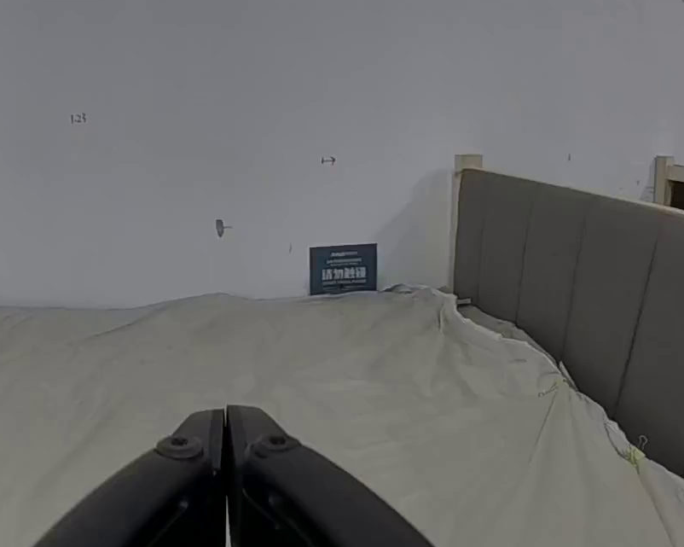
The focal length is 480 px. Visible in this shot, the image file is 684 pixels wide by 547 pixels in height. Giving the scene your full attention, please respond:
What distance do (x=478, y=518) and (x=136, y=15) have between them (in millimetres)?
1171

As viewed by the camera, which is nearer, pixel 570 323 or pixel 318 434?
pixel 318 434

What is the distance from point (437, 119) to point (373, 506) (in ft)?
4.07

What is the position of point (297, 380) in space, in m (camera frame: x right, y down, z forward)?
(-0.069, 0.176, 0.786)

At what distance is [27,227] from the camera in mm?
1025

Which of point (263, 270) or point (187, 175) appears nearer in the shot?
point (187, 175)

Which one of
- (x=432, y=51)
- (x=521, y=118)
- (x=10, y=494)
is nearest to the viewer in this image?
(x=10, y=494)

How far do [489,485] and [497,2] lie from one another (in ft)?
3.89

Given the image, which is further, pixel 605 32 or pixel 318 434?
pixel 605 32

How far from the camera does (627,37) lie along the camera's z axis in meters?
1.30

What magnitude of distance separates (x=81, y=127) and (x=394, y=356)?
87.1 centimetres

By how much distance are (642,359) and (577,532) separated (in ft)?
0.83

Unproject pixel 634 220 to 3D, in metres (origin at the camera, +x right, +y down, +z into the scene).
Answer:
(0.416, -0.058, 0.614)

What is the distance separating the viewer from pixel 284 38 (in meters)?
1.06

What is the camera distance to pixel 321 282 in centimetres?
125.5

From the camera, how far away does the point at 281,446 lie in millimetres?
91

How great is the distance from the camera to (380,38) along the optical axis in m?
1.11

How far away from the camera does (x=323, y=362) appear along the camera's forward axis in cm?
84.2

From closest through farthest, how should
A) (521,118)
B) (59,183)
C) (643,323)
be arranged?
(643,323), (59,183), (521,118)

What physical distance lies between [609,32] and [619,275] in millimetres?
1077

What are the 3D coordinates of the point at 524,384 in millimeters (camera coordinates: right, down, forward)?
(293, 178, 737)

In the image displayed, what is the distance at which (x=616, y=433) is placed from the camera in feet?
1.87

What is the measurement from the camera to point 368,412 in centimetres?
69.8
